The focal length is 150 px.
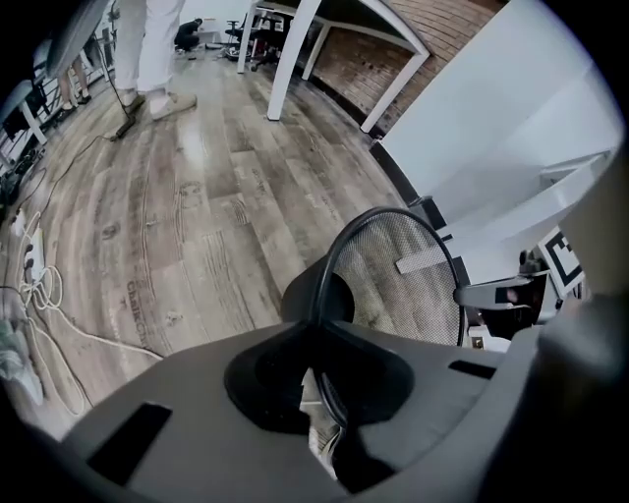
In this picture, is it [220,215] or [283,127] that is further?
[283,127]

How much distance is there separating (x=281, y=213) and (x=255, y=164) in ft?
0.736

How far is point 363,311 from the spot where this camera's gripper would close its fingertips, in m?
0.378

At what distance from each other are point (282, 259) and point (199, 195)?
0.320m

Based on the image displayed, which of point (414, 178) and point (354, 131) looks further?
point (354, 131)

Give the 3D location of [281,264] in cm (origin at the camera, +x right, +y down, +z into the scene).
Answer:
(-8.3, 4.2, 38.7)

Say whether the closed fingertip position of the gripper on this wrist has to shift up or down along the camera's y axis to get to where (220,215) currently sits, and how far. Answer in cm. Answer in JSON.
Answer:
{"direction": "up", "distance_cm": 14.7}

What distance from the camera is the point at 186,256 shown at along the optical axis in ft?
0.995

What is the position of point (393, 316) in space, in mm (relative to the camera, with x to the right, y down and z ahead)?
(288, 242, 462)

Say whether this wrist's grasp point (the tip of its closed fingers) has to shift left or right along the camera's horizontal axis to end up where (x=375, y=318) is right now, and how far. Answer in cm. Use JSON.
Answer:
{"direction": "right", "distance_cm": 19.8}

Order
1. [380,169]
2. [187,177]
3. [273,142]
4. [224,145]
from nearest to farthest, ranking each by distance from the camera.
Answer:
1. [187,177]
2. [224,145]
3. [273,142]
4. [380,169]

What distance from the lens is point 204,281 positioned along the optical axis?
1.000 ft

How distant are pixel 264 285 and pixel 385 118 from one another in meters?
1.252

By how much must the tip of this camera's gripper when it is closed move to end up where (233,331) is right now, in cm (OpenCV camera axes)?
(-19.1, 13.8, 18.3)

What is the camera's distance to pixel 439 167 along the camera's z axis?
0.521 metres

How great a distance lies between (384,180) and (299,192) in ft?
1.784

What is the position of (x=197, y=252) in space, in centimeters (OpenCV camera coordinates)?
(-29.0, 1.0, 31.7)

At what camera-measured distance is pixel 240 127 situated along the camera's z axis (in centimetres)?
51.1

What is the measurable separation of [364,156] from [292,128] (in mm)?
427

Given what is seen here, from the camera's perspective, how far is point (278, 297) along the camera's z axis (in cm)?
35.7

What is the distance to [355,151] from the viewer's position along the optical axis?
0.736m

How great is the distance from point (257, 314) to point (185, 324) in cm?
17.7

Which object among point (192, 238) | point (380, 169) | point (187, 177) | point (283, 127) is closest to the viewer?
point (192, 238)

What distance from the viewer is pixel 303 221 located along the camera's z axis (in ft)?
1.493

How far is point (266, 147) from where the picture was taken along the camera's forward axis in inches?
20.23

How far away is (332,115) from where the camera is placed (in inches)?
33.61

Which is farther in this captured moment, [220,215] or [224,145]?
[224,145]
